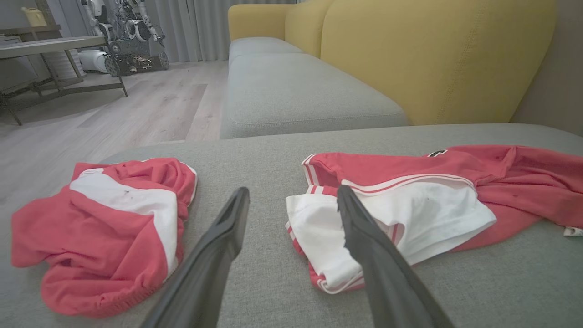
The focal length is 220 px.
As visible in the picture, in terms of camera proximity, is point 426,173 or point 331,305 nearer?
point 331,305

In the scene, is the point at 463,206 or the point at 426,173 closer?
the point at 463,206

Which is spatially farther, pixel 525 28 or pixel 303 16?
pixel 303 16

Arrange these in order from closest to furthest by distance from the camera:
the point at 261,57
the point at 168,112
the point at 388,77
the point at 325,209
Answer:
the point at 325,209, the point at 388,77, the point at 261,57, the point at 168,112

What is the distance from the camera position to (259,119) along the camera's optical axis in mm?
592

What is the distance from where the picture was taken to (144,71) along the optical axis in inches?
104.54

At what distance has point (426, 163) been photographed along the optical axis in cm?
27.0

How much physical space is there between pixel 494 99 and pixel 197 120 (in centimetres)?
146.2

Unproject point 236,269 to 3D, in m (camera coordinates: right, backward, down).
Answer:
(-0.051, -0.202, 0.087)

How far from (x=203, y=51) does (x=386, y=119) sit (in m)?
3.455

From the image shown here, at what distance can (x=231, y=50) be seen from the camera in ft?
6.409

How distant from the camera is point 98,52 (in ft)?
8.195

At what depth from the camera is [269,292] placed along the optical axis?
0.611ft

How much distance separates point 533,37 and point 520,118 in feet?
0.822

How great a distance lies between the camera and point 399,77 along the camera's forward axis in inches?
29.64

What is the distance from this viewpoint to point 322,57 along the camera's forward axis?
4.745 feet

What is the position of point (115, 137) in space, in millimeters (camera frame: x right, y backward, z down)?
(-1014, -1244, -209)

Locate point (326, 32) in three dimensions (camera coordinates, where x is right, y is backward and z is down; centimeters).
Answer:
(21.2, -135.5, -87.5)

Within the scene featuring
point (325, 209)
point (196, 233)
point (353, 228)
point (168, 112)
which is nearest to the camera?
point (353, 228)

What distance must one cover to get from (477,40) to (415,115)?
239 millimetres

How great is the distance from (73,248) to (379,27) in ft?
3.454

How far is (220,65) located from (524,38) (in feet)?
10.235

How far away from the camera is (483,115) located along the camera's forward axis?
0.640 m
